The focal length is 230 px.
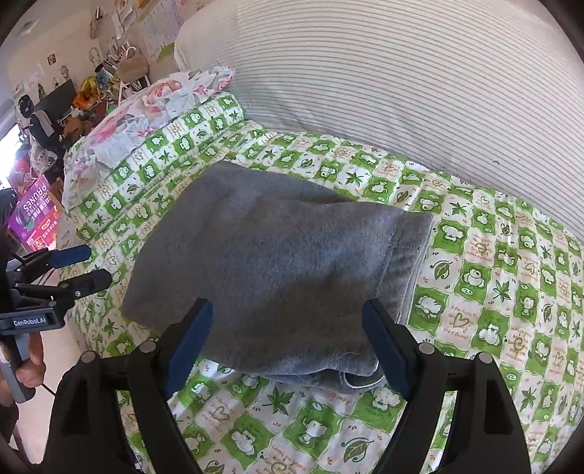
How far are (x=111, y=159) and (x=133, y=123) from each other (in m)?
0.082

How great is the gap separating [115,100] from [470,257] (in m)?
2.009

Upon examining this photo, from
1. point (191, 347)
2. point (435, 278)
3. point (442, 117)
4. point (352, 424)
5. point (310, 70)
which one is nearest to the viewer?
point (191, 347)

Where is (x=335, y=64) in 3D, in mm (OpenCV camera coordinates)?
(80, -305, 318)

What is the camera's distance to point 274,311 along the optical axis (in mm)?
174

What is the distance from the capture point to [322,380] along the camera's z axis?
0.138 metres

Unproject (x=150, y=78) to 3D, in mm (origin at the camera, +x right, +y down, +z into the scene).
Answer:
(-966, -1101, 1079)

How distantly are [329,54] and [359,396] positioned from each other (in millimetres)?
480

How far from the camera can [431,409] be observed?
4.3cm

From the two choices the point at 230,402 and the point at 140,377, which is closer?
the point at 140,377

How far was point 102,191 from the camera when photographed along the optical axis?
338mm

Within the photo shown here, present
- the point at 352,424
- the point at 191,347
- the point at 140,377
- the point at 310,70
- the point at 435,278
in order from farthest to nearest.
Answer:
1. the point at 310,70
2. the point at 435,278
3. the point at 352,424
4. the point at 191,347
5. the point at 140,377

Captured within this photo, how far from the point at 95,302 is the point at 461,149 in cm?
64.2

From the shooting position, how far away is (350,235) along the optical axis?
191 millimetres

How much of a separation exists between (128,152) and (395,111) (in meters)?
0.493

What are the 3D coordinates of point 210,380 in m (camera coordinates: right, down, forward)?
(-0.079, 0.141, 0.184)

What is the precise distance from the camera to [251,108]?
51.9 cm

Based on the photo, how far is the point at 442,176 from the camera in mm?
292

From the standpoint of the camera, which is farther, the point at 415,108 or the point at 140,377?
the point at 415,108

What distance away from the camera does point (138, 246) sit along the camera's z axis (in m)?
0.325

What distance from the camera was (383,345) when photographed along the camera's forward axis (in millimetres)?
83

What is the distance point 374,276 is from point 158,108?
474mm

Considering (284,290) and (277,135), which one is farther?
(277,135)
